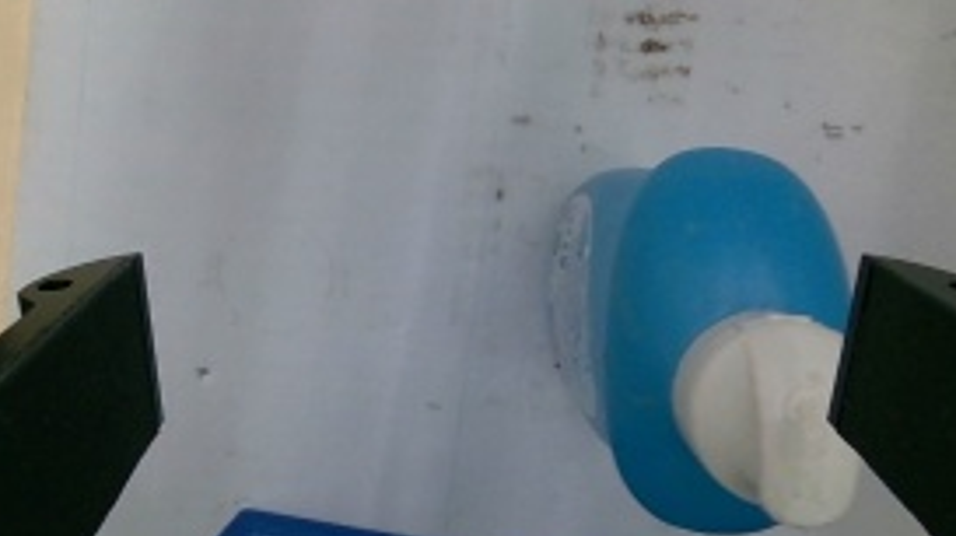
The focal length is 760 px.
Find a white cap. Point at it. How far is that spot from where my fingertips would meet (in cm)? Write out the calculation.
Where the fingertips would meet: pixel (496, 312), depth ~ 11.2 cm
White cap: pixel (754, 376), depth ~ 12.5 cm
Ahead = object depth - fingertip depth = 12.5 - 11.2 = 1.3 cm
Right of the fingertips ~ 4.4 cm
Down from the fingertips ~ 1.1 cm
Total distance = sqrt(ahead**2 + right**2 + down**2) = sqrt(1.3**2 + 4.4**2 + 1.1**2) = 4.7 cm
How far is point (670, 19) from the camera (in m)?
0.308
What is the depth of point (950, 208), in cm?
30.4
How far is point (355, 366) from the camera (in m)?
0.327
